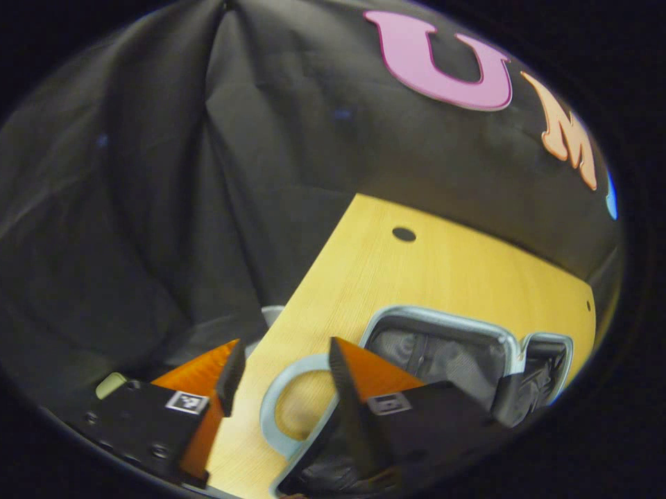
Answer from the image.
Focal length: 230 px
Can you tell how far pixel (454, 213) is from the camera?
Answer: The camera is 47 cm from pixel (454, 213).
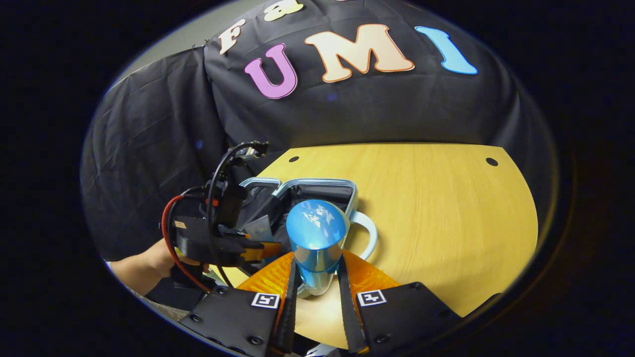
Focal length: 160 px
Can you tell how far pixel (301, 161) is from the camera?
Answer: The camera is 74 cm from pixel (301, 161).
